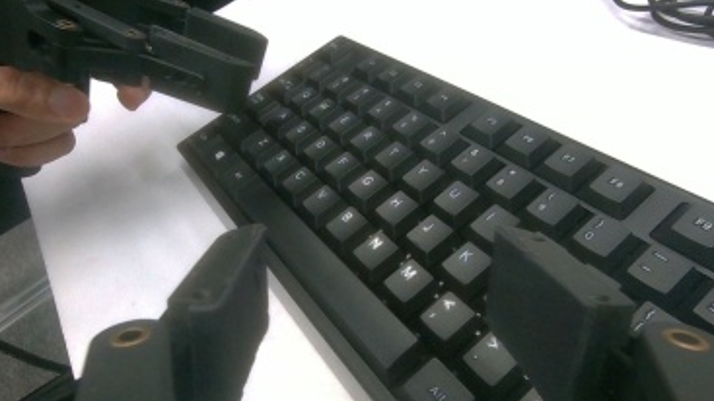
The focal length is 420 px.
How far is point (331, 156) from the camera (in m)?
0.204
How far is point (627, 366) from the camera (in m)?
0.065
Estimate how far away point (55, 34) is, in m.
0.145
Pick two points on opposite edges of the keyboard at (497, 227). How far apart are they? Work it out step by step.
Physical size ≈ 12.3 cm
Edge pixels: (337, 352), (595, 151)
Size in the image = √((595 − 337)² + (352 − 151)²) = 327 px
